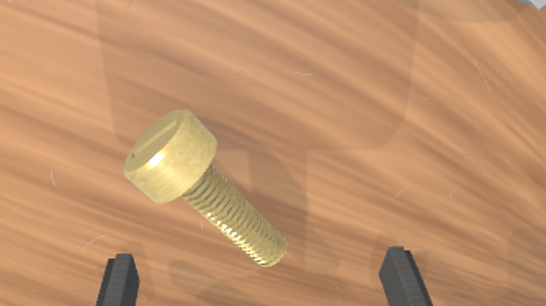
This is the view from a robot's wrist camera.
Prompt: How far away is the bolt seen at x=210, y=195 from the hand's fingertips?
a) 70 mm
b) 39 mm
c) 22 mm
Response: b

